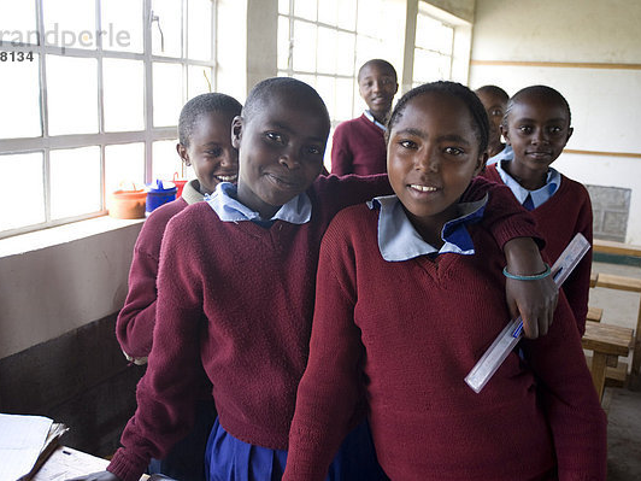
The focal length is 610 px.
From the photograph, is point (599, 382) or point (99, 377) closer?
point (99, 377)

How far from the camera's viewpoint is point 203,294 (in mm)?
1041

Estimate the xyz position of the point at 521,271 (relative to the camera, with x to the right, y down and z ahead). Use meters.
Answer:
(0.30, 0.05, 0.91)

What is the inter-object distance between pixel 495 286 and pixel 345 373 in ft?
0.90

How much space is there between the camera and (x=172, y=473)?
130cm

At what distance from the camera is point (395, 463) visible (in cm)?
99

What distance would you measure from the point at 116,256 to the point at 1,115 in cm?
61

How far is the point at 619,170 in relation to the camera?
649 cm

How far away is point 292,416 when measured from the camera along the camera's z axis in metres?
1.04

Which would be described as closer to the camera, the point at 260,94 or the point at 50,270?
the point at 260,94

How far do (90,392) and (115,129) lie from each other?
40.2 inches

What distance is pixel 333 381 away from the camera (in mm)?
962

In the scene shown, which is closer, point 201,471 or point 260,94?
point 260,94

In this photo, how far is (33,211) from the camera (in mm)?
2119

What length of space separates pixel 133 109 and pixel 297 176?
1.68 metres

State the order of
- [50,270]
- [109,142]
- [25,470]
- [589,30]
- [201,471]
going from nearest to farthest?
[25,470] < [201,471] < [50,270] < [109,142] < [589,30]

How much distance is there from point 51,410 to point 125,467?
1.18m

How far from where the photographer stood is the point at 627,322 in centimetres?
455

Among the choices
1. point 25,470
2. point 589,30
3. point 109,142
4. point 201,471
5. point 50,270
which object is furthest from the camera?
point 589,30

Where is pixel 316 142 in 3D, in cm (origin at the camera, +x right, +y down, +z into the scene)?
(-1, -17, 109)

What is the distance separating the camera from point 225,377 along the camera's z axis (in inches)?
42.0

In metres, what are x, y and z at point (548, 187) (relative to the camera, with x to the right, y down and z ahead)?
(0.64, -0.15, 1.71)

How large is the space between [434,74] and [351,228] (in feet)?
18.8
